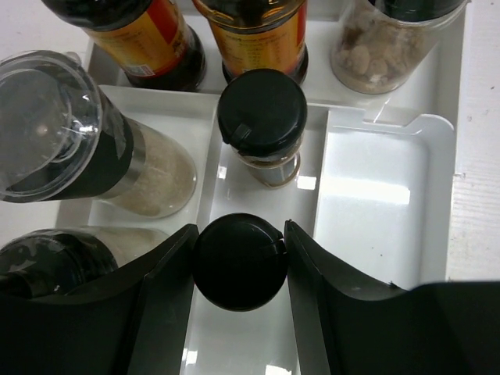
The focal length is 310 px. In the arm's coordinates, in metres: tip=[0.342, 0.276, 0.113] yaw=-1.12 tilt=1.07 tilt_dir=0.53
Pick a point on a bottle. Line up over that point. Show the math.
Bottle: at (146, 35)
Going straight down, the gripper lands at: (241, 230)
Offset right in the image ~ -0.056 m
Offset up in the image ~ 0.115 m
Image right, in the arm's axes = (cos(yaw), sin(yaw)) = (cos(-1.12), sin(-1.12)) = (0.436, -0.900)
Image up, in the arm's axes = (-sin(yaw), cos(yaw)) = (0.900, 0.436)
Move = offset right * image right + offset up * image up = -0.056 * (0.436, -0.900) + 0.115 * (0.900, 0.436) = (0.079, 0.101) m
New position = tip + move = (0.342, 0.276) + (0.079, 0.101) = (0.421, 0.377) m
Length of the move = sqrt(0.079**2 + 0.101**2) = 0.128 m
Lined up to begin with (within 0.02 m)? 0.128 >= 0.02, so no
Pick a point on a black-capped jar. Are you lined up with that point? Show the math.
Black-capped jar: at (262, 105)
Going straight down, the gripper lands at: (241, 230)
Offset right in the image ~ 0.015 m
Offset up in the image ~ 0.049 m
Image right, in the arm's axes = (cos(yaw), sin(yaw)) = (cos(-1.12), sin(-1.12)) = (0.436, -0.900)
Image up, in the arm's axes = (-sin(yaw), cos(yaw)) = (0.900, 0.436)
Move = offset right * image right + offset up * image up = 0.015 * (0.436, -0.900) + 0.049 * (0.900, 0.436) = (0.051, 0.008) m
New position = tip + move = (0.342, 0.276) + (0.051, 0.008) = (0.393, 0.284) m
Length of the move = sqrt(0.051**2 + 0.008**2) = 0.052 m
Lined up (within 0.02 m)? 0.052 >= 0.02, so no
